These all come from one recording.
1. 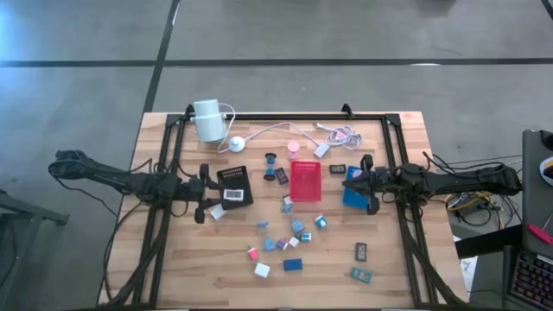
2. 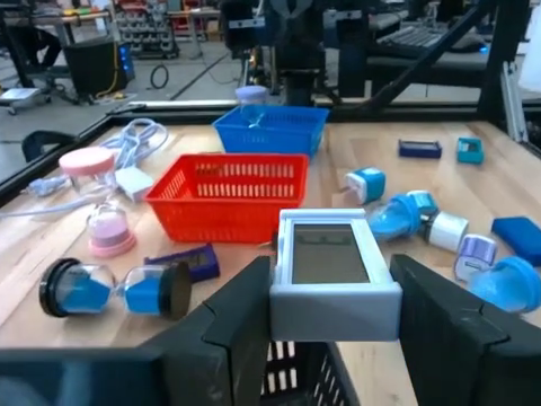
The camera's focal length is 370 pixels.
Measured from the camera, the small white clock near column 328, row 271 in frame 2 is four inches away.
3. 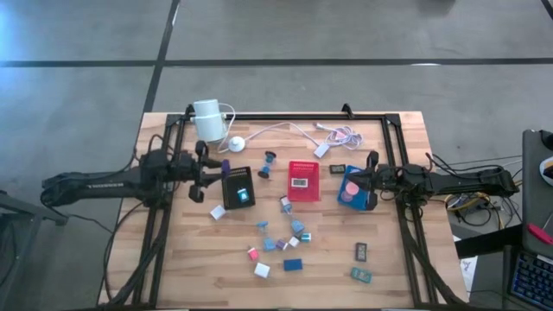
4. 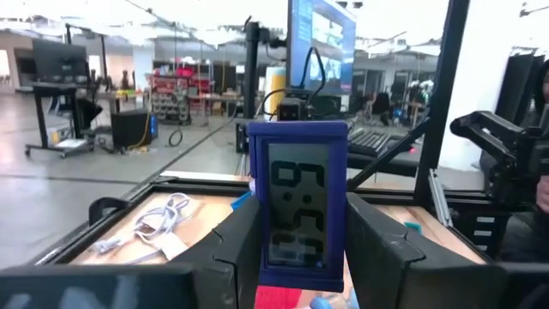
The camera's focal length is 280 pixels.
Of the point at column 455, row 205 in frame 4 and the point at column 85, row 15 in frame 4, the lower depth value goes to the point at column 455, row 205 in frame 4.
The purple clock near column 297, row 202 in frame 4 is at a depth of four inches.
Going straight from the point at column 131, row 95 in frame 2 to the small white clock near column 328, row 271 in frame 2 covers one hundred eighty inches.
